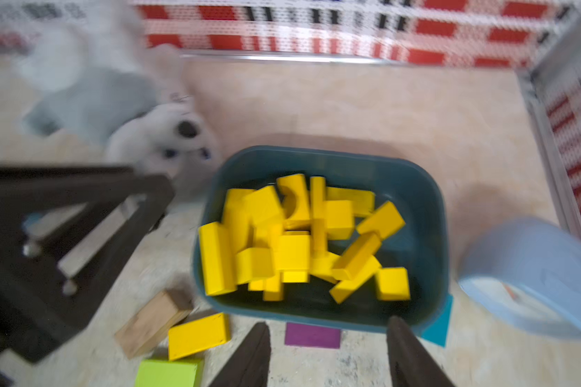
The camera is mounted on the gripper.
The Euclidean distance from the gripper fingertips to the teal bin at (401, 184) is 9 inches.
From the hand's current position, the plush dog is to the left.
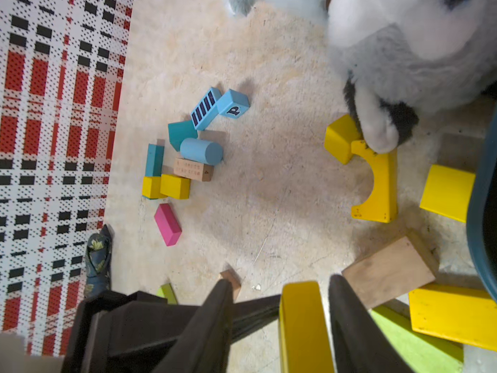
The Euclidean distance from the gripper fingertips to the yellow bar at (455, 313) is 6 inches.
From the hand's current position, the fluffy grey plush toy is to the right.
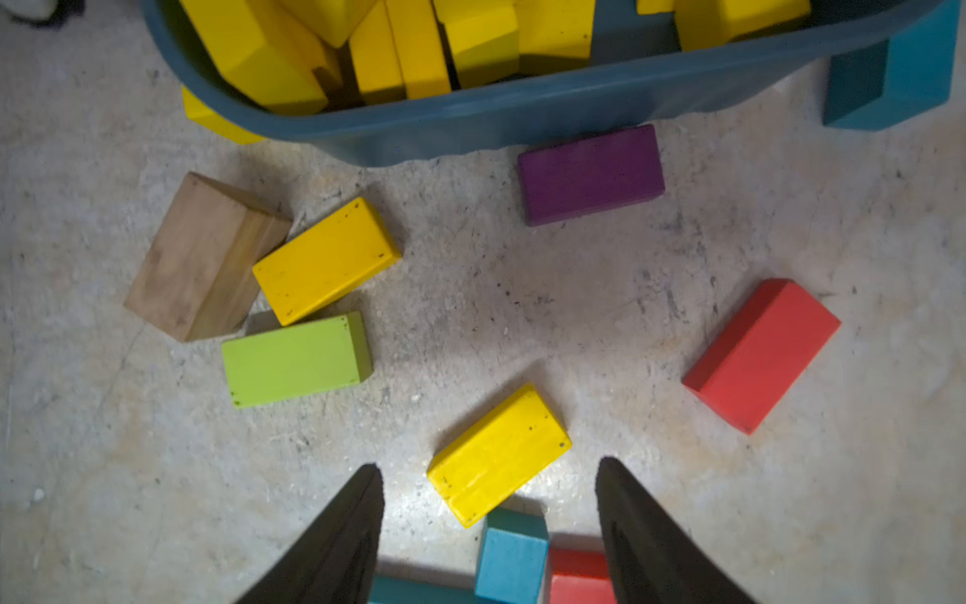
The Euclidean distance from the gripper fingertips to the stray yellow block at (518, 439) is 2 inches.
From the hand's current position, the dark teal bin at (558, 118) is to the right.
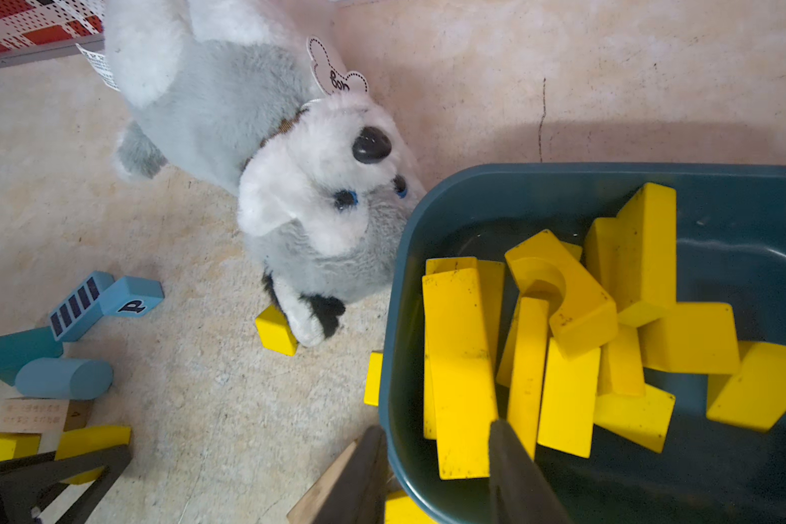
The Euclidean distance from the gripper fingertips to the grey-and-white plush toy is 9 inches.
